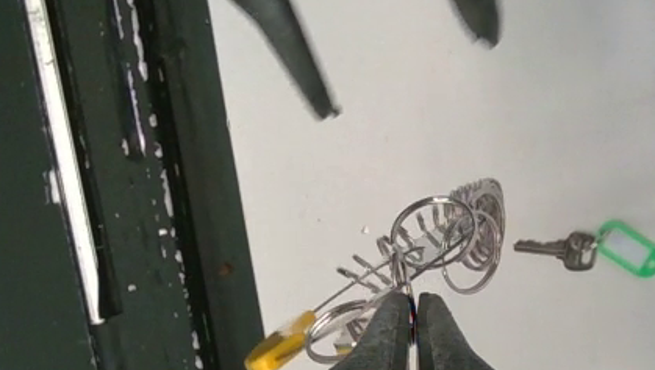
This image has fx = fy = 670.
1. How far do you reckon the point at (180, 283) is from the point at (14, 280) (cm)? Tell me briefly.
The distance of the point at (180, 283) from the point at (14, 280) is about 9.4 cm.
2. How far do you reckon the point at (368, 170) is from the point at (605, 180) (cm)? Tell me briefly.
The distance of the point at (368, 170) from the point at (605, 180) is about 14.7 cm.
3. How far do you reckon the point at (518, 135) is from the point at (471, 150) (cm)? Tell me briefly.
The distance of the point at (518, 135) from the point at (471, 150) is about 3.0 cm.
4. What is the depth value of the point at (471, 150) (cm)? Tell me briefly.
From where the picture was taken, the point at (471, 150) is about 40.2 cm away.
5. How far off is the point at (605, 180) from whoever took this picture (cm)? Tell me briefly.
Seen from the camera, the point at (605, 180) lies at a depth of 39.9 cm.
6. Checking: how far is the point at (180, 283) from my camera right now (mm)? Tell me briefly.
Relative to the camera, the point at (180, 283) sits at a depth of 412 mm.
